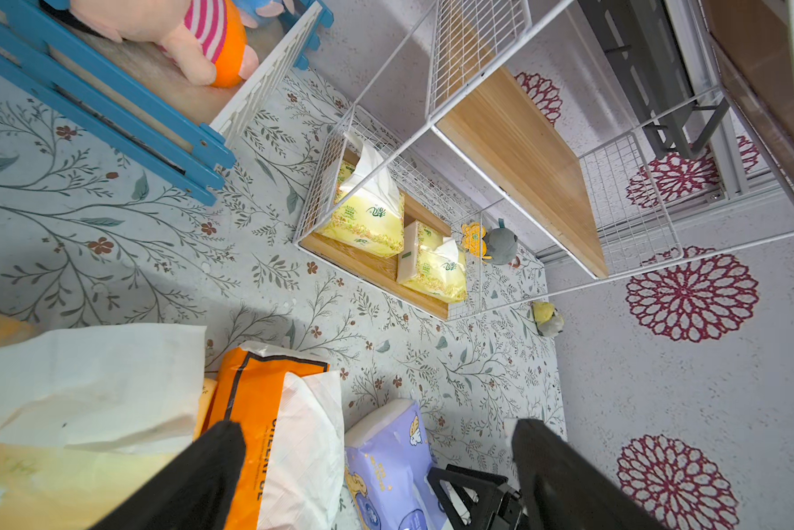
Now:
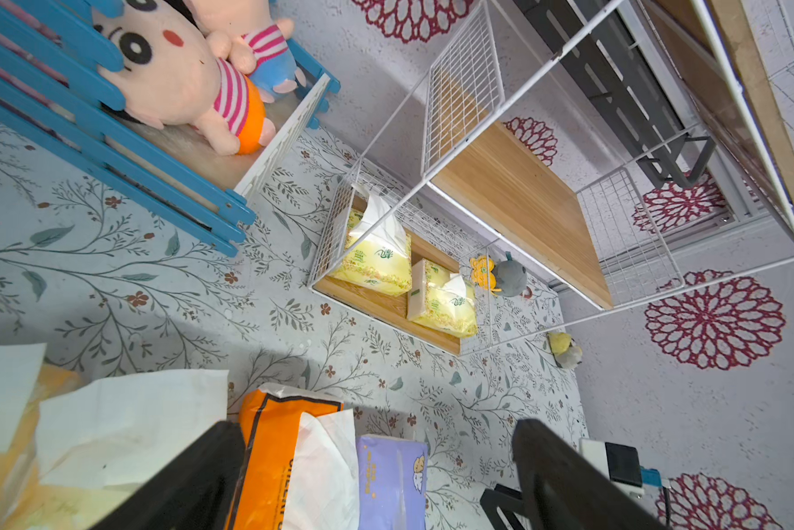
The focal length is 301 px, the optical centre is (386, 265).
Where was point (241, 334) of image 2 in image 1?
[221, 290]
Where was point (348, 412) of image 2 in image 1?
[334, 373]
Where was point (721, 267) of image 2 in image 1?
[705, 244]
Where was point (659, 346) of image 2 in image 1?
[636, 318]
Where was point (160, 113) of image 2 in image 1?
[117, 22]
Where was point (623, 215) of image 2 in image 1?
[618, 188]
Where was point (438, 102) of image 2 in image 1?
[447, 36]
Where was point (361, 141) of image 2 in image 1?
[354, 89]
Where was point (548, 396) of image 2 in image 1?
[528, 362]
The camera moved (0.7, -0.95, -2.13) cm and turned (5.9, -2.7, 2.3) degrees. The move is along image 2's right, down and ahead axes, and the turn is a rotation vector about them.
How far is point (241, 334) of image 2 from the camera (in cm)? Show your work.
In image 1: (221, 290)
Lens distortion: small
Corrected for the turn = (221, 290) rotated by (-5.9, 2.7, -2.3) degrees = (238, 327)
Shift in y = 327 - 334 = -7 px, too small to triangulate
Depth ≈ 34.3 cm
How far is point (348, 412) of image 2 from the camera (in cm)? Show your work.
In image 1: (334, 373)
Lens distortion: small, but non-square pixels can throw off triangulation
Depth ≈ 31.2 cm
